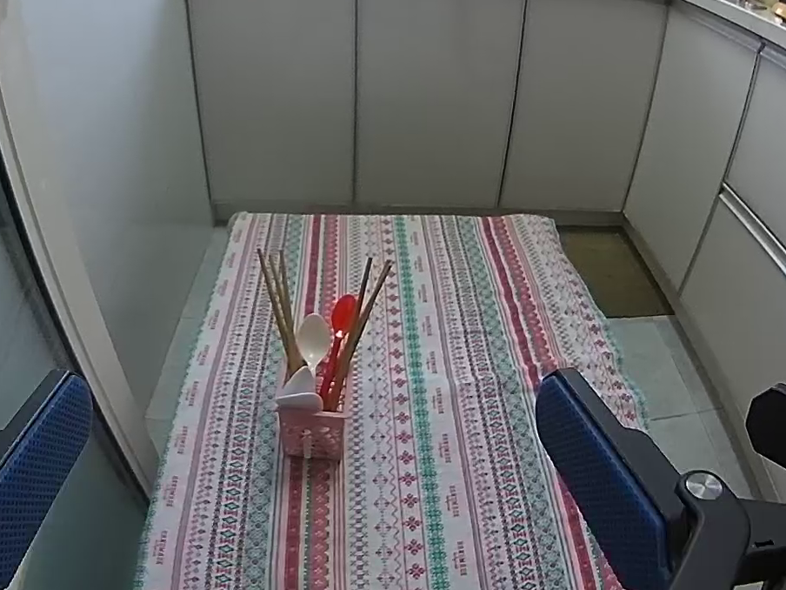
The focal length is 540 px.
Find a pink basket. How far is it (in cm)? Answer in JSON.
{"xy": [306, 432], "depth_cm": 54.7}
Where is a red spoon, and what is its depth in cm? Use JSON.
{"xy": [344, 314], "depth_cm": 56.2}
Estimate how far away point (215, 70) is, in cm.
128.6
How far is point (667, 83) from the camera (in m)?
1.142
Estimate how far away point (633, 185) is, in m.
1.358
